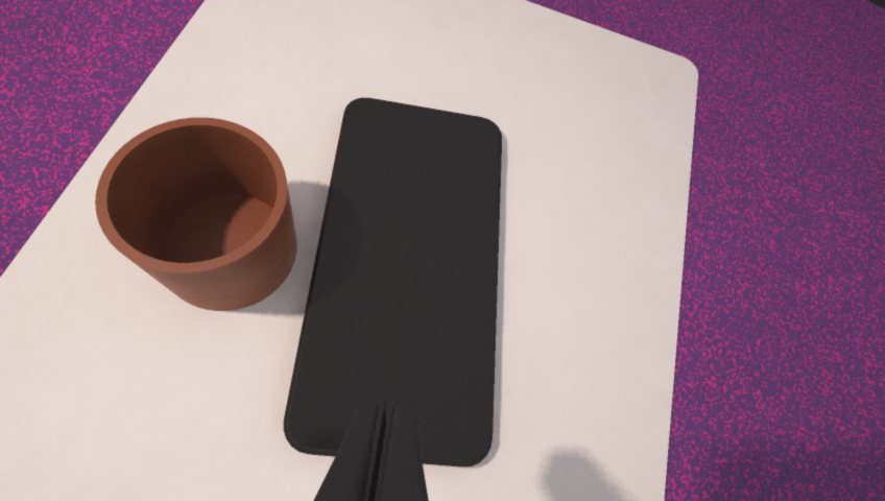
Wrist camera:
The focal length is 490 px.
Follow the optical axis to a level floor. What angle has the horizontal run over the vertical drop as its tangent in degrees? 25
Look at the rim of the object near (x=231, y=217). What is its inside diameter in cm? 5.0
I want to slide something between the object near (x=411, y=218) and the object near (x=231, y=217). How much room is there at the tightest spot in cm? 0.8
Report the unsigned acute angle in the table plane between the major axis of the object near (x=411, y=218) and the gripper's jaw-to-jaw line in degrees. 85
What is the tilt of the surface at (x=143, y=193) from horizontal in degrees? 88
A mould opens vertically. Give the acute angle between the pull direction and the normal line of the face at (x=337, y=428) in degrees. 0
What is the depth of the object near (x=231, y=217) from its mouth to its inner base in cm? 4.5
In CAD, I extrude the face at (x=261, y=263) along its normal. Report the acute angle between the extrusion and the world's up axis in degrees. 88
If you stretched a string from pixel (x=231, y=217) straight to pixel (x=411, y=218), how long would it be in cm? 7.4
